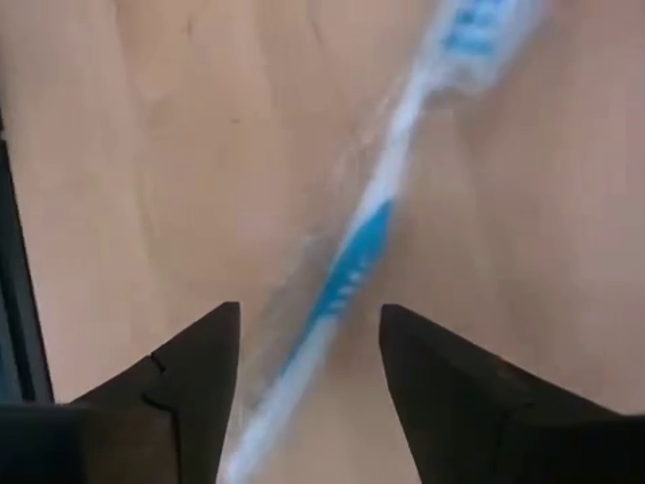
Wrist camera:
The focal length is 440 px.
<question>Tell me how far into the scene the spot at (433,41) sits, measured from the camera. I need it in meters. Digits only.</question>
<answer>0.116</answer>
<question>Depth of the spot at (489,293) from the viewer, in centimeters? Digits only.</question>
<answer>11.6</answer>
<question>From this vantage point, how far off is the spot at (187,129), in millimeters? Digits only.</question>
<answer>133</answer>
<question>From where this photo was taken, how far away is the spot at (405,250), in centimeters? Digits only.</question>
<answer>12.0</answer>
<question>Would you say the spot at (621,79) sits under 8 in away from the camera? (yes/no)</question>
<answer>yes</answer>
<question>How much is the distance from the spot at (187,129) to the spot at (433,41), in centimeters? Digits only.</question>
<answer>7.5</answer>
